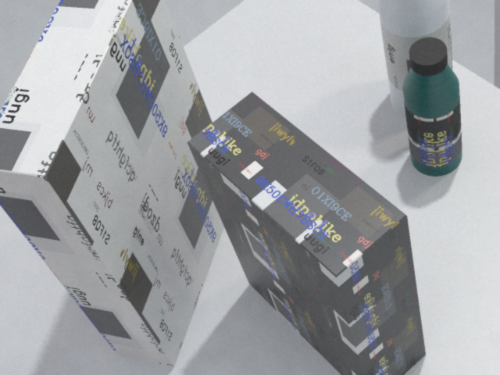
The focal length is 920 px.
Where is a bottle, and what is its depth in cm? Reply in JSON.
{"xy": [433, 109], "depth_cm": 76.1}
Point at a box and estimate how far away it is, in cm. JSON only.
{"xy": [314, 240], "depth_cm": 58.0}
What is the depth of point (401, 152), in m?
0.862
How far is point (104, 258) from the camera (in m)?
0.642
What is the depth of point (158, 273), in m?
0.730
